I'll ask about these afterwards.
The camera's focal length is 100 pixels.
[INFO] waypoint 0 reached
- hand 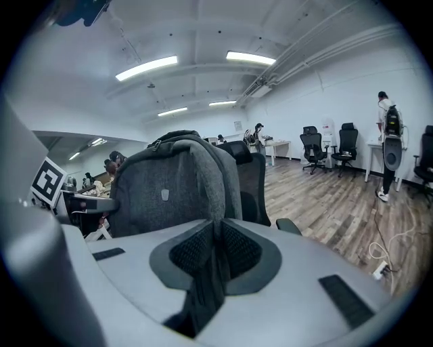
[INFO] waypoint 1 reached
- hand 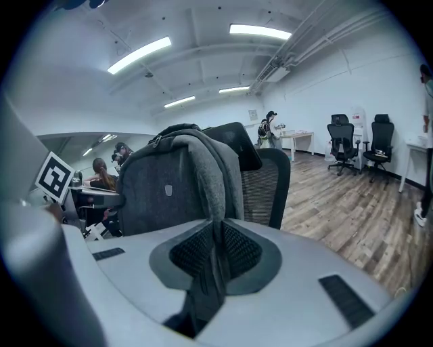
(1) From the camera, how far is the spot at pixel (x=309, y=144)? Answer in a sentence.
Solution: The range from the camera to the spot at pixel (x=309, y=144) is 2.83 m.
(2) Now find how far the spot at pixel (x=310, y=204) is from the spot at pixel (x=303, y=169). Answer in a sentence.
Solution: A straight line from the spot at pixel (x=303, y=169) to the spot at pixel (x=310, y=204) would be 1.35 m long.
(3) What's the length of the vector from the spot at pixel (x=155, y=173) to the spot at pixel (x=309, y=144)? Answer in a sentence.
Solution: The real-world distance between the spot at pixel (x=155, y=173) and the spot at pixel (x=309, y=144) is approximately 4.37 m.
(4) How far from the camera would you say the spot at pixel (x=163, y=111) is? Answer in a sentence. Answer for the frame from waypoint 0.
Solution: The camera is separated from the spot at pixel (x=163, y=111) by 3.76 m.
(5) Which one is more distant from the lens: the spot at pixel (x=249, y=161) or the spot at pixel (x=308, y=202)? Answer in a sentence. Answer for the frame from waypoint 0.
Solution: Seen from the camera, of the spot at pixel (x=249, y=161) and the spot at pixel (x=308, y=202) the further one is the spot at pixel (x=308, y=202).
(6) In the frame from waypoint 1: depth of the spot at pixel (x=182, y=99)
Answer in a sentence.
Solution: The z-distance from the camera to the spot at pixel (x=182, y=99) is 3.53 m.
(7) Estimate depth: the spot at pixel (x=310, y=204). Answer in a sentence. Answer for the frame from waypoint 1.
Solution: The camera is separated from the spot at pixel (x=310, y=204) by 1.09 m.
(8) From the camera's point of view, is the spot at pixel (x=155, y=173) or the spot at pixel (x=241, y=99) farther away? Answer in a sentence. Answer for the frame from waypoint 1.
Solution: From the camera's viewpoint, the farther of the spot at pixel (x=241, y=99) and the spot at pixel (x=155, y=173) is the spot at pixel (x=241, y=99).
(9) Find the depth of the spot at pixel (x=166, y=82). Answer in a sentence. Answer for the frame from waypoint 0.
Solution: The camera's distance to the spot at pixel (x=166, y=82) comes out to 2.61 m.
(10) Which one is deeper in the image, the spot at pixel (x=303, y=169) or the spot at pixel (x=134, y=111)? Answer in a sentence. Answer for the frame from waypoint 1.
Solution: Between the spot at pixel (x=134, y=111) and the spot at pixel (x=303, y=169), the more distant from the lens is the spot at pixel (x=134, y=111).
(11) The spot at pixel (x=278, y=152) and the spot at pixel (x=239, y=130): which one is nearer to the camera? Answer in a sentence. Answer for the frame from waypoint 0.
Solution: Comparing how far the spot at pixel (x=278, y=152) and the spot at pixel (x=239, y=130) are from the camera, the nearer is the spot at pixel (x=278, y=152).
